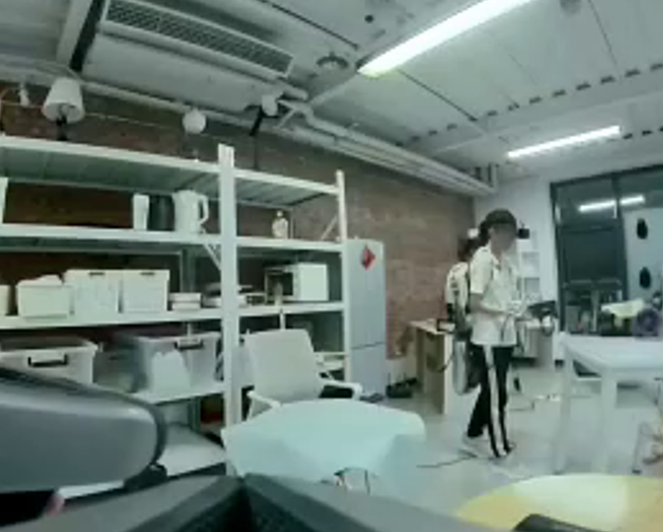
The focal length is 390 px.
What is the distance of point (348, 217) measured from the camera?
3886mm

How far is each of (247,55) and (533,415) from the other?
11.628ft

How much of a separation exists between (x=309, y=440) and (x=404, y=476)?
0.330 m

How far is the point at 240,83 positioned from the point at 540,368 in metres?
4.730

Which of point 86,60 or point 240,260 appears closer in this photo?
point 86,60

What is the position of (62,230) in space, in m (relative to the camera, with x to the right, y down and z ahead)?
(-1.183, -0.175, 1.453)

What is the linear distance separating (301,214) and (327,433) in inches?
98.09

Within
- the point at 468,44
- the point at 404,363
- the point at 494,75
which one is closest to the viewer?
the point at 468,44

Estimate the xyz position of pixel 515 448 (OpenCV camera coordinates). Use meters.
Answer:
(1.312, 1.228, 2.508)

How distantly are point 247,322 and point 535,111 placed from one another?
135.54 inches

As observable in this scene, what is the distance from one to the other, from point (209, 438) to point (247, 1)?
8.573 ft

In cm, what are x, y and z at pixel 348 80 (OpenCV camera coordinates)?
(16.2, -139.4, 282.7)

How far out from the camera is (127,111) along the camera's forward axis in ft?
7.651

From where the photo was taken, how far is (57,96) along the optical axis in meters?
1.517

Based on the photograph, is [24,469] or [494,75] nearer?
[24,469]

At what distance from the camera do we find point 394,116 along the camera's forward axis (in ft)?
13.053

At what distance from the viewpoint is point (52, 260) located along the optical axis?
1.912m

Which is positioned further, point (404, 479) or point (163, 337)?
point (163, 337)

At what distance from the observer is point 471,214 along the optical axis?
5.823 metres

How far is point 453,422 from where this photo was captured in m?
3.059

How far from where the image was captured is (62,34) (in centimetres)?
174.5

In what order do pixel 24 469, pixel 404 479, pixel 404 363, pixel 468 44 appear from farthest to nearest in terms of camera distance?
pixel 404 363, pixel 468 44, pixel 404 479, pixel 24 469

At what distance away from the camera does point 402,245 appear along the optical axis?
4.496m
